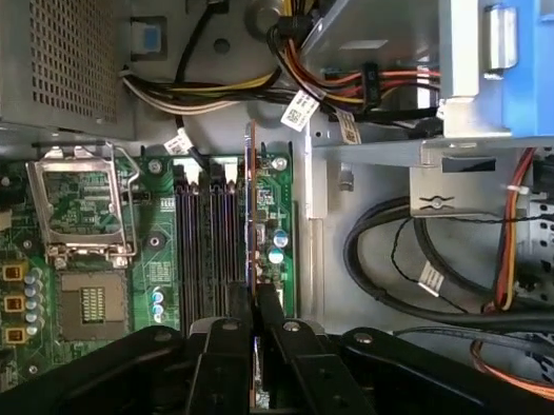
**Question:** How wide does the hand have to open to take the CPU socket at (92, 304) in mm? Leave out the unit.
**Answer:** 39

